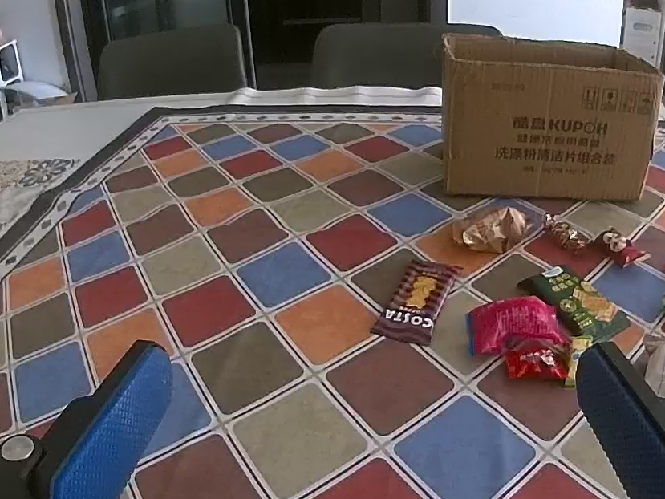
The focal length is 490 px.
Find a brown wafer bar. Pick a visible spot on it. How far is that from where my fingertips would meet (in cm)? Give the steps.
Where the fingertips would meet: pixel (372, 334), depth ~ 13.1 cm
Brown wafer bar: pixel (414, 302), depth ~ 38.2 cm
Forward = object depth - fingertip depth = 38.2 - 13.1 = 25.1 cm
Right of the fingertips ~ 3.2 cm
Down from the fingertips ~ 4.1 cm
Straight-line distance = sqrt(forward**2 + right**2 + down**2) = sqrt(25.1**2 + 3.2**2 + 4.1**2) = 25.6 cm
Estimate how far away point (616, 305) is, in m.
0.374
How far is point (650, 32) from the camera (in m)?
3.131
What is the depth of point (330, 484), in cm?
25.5
